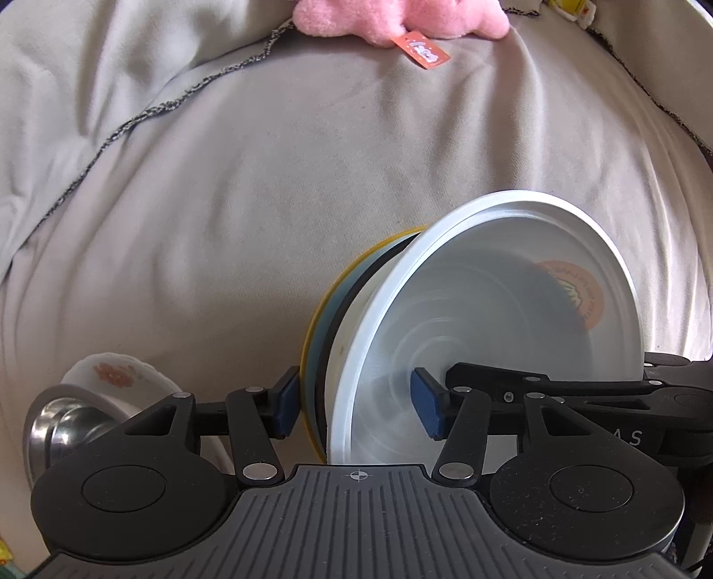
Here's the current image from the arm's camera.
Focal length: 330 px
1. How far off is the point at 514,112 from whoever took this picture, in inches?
9
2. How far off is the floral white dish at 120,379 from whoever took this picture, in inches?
7
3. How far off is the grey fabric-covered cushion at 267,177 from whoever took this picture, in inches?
9
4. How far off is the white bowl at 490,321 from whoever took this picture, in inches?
6
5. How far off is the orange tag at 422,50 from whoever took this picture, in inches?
10
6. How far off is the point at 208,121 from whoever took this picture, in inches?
10
